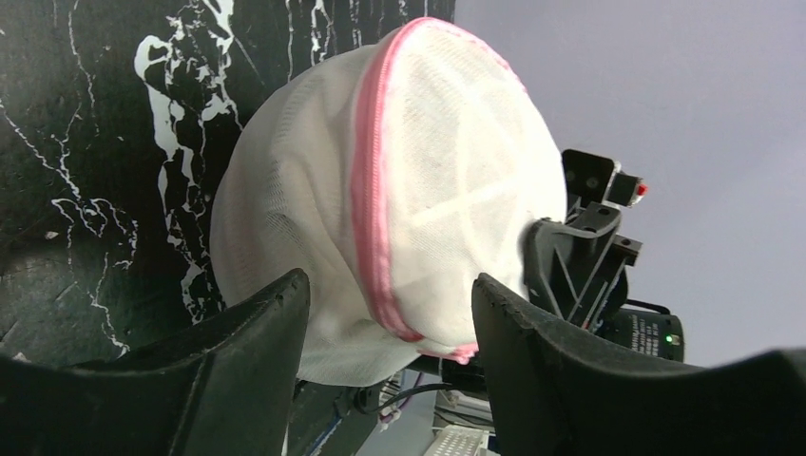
What's the remaining forward stroke to the bag at pixel (393,178), in inches? Number only. 0.8
